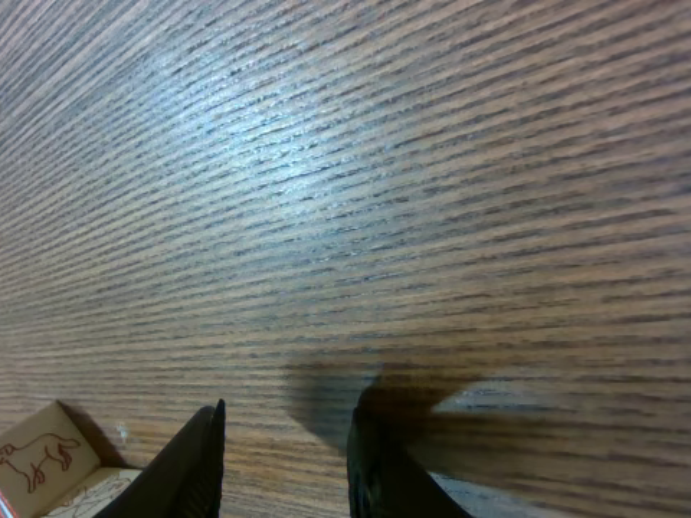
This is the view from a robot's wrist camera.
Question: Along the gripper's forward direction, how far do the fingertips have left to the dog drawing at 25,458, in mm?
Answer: 36mm

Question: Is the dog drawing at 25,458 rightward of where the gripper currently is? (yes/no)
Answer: No

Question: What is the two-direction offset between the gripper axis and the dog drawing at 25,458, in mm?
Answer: 85mm left, then 50mm down

